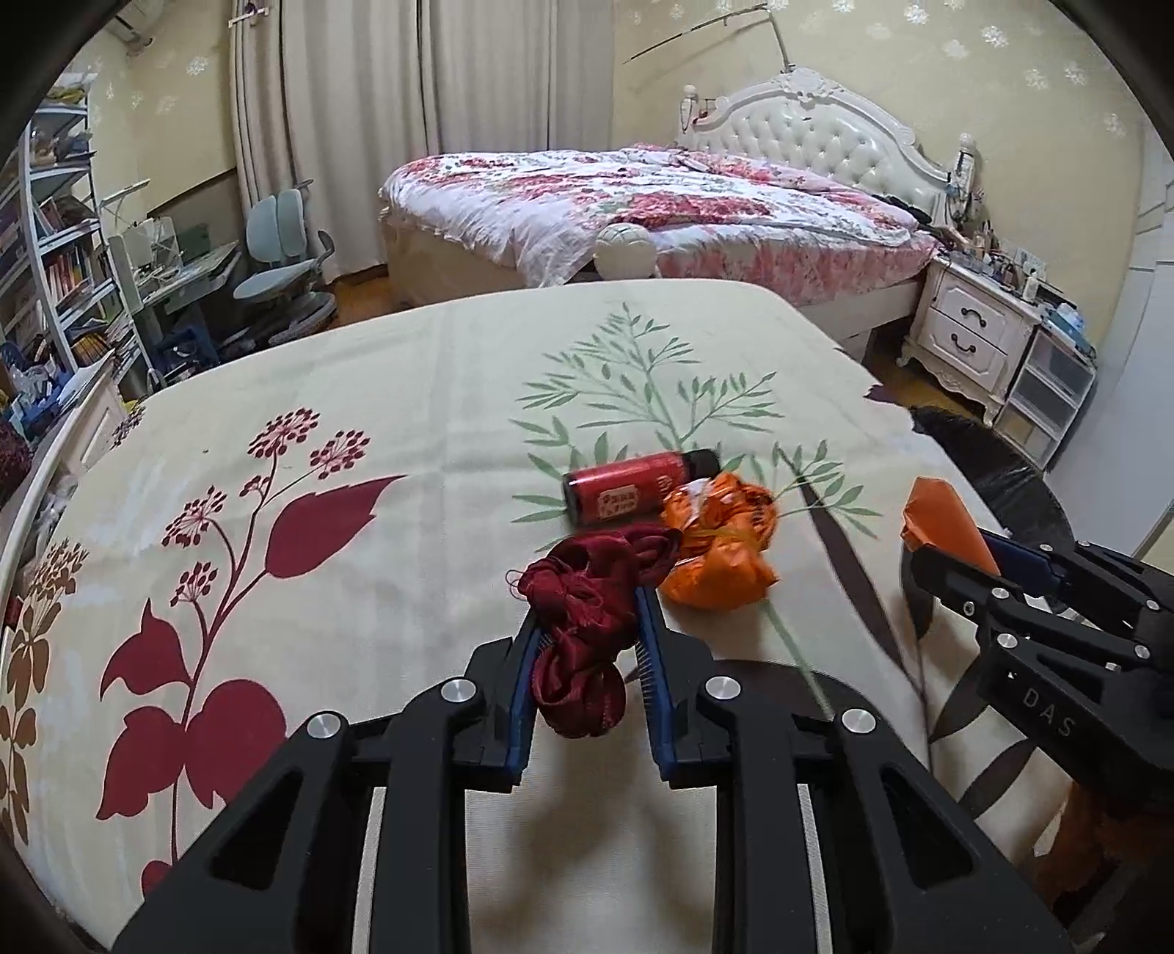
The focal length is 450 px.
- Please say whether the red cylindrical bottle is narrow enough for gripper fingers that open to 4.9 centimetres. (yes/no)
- Yes
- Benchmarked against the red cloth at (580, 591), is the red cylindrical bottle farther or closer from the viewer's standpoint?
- Farther
